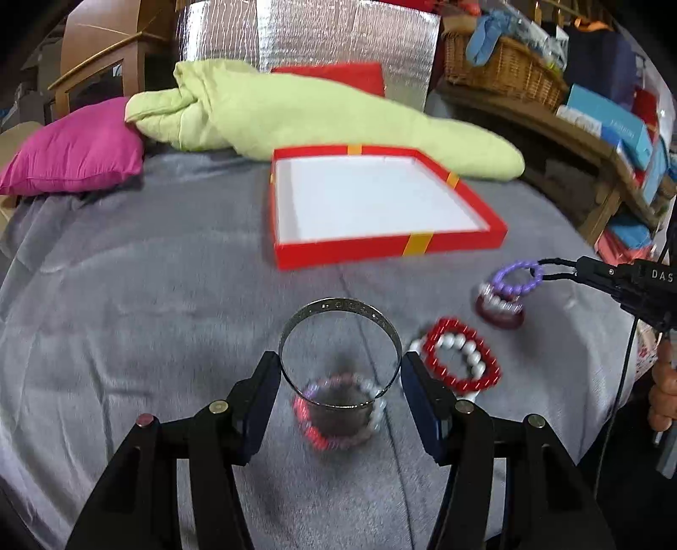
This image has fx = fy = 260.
**Question:** Report the depth value at the red lid at (x=339, y=74). (in millimetres)
**Answer:** 696 millimeters, roughly.

**Question:** From where this photo was taken, how far away is pixel (x=390, y=304), in millimetres?
**Answer:** That's 205 millimeters.

**Question:** Is the open red box at (x=381, y=250) farther from the camera than the green pillow at (x=339, y=119), or is it the other way around?
**Answer:** My answer is the green pillow.

**Question:** Quick one: depth of pixel (x=345, y=426), in millimetres?
**Answer:** Estimated at 133 millimeters.

**Question:** Okay, pixel (x=194, y=123) versus pixel (x=365, y=268): which one's closer to the camera?
**Answer:** Pixel (x=365, y=268) is the nearer one.

**Question:** Tell me if pixel (x=252, y=295) is beyond 410 millimeters from the camera. Write 1 for yes and 0 for no.
**Answer:** 0

